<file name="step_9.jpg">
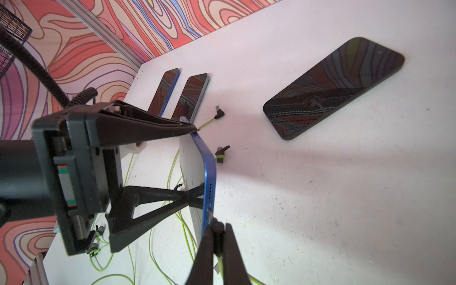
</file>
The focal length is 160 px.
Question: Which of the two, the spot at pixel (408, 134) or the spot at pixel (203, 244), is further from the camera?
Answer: The spot at pixel (408, 134)

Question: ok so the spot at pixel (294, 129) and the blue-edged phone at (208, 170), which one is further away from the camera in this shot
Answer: The spot at pixel (294, 129)

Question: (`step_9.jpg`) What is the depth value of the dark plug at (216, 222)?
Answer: 0.091 m

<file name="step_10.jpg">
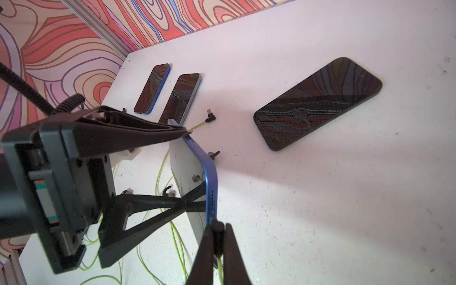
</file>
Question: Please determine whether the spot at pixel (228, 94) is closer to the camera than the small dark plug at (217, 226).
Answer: Nope

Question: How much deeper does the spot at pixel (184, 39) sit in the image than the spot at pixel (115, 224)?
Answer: 0.335 m

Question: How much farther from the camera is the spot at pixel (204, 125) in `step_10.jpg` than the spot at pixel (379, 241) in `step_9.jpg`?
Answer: 0.173 m

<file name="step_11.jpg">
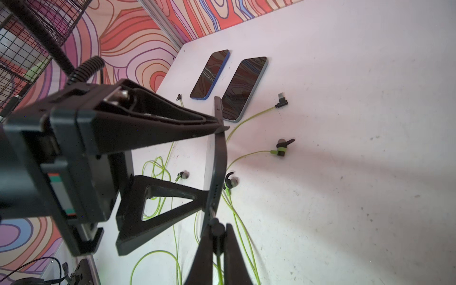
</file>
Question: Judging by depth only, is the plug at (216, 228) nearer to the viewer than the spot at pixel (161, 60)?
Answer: Yep

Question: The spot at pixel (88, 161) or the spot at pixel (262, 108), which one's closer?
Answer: The spot at pixel (88, 161)

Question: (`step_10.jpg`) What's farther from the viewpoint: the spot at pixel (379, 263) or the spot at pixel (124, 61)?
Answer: The spot at pixel (124, 61)

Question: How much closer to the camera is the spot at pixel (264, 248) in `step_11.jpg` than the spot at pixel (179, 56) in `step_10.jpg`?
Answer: 0.255 m

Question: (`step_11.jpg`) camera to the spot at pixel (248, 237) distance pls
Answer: 0.215 m

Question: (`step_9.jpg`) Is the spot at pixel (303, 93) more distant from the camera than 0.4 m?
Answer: Nope

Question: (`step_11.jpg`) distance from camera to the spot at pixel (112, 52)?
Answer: 0.553 m

